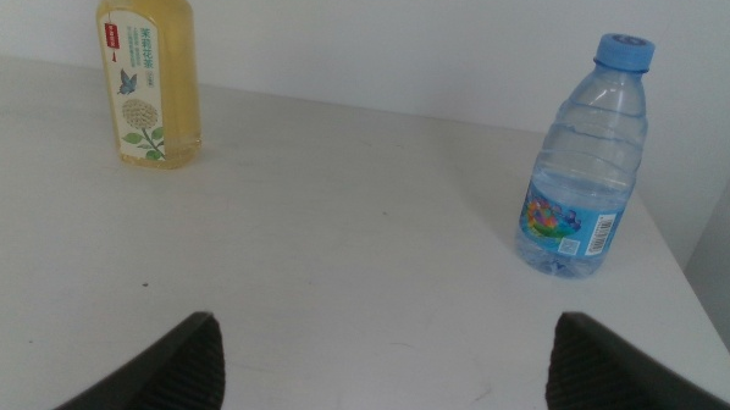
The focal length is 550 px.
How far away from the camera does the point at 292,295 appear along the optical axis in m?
0.36

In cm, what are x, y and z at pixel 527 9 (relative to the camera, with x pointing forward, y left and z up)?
(55.9, -16.4, 19.7)

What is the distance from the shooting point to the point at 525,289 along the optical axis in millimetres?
389

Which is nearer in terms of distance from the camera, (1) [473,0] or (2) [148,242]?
(2) [148,242]

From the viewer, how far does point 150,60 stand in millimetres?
408

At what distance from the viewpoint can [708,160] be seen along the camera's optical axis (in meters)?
0.61

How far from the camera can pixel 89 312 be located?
328 mm

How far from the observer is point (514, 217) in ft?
1.55

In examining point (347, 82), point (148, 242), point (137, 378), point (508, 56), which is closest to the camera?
point (137, 378)

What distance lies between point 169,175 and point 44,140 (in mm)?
125

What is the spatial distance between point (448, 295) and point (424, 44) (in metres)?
0.32

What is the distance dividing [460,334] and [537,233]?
0.10m

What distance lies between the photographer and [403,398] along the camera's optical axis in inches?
11.77

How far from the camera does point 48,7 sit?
2.045 feet

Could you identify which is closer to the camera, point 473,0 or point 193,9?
point 473,0

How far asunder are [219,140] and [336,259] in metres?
0.21

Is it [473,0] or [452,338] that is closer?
[452,338]

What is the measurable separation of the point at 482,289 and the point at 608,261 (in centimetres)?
11.7

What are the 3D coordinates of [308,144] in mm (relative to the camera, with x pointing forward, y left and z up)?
(550, 57, 60)

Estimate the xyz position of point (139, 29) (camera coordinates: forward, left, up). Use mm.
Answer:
(396, 161, 125)

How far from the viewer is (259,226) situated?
1.383ft

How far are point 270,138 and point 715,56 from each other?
0.45 meters

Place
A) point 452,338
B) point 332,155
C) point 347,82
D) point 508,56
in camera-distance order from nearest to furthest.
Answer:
point 452,338 < point 332,155 < point 508,56 < point 347,82
